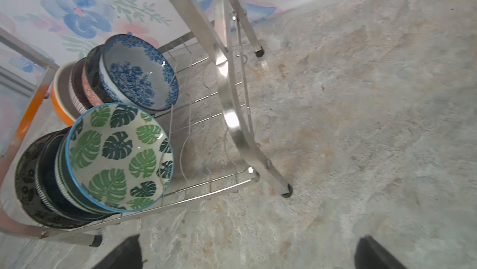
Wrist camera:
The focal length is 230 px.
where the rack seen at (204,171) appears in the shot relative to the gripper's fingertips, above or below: above
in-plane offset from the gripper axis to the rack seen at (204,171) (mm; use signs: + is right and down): -62, 129
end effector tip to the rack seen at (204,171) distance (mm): 251
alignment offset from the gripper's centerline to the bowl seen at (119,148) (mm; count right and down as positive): -166, 79
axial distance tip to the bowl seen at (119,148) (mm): 189
